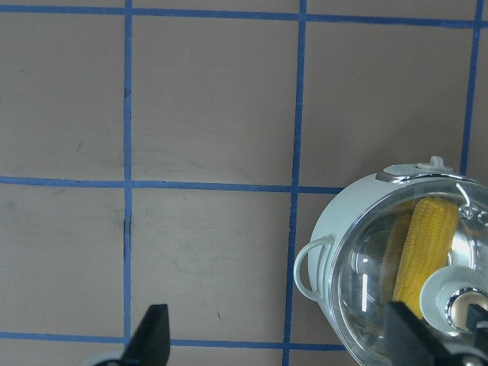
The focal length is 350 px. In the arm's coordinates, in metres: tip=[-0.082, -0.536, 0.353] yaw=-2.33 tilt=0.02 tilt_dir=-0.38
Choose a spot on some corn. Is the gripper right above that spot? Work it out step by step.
Corn: pixel (435, 217)
Spot straight below the gripper: (256, 203)
Error right in the image ~ 0.210 m
Error up in the image ~ -0.006 m
Image right, in the arm's axes = (cos(yaw), sin(yaw)) = (cos(-2.33), sin(-2.33)) = (-0.688, -0.725)
Image up, in the arm's axes = (-sin(yaw), cos(yaw)) = (0.725, -0.688)
Move = error right * image right + error up * image up = 0.210 * (-0.688, -0.725) + (-0.006) * (0.725, -0.688) = (-0.149, -0.148) m
Goal = tip + move = (-0.082, -0.536) + (-0.149, -0.148) = (-0.231, -0.684) m
Length of the move = sqrt((-0.149)**2 + (-0.148)**2) = 0.210 m
Lined up (within 0.02 m)? 0.210 >= 0.02, so no
